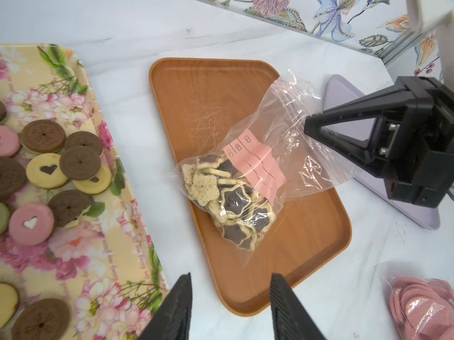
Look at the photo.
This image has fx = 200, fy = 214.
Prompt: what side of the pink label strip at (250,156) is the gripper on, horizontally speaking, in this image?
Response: left

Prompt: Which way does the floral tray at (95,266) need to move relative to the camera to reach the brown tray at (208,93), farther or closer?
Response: farther

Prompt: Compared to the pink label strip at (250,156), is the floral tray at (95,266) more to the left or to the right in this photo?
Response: left

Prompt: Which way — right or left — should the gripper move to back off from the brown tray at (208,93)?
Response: right

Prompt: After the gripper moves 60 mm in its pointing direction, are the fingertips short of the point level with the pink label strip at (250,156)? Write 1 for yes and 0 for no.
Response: 1

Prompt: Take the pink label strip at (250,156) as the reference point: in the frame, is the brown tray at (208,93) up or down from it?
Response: up

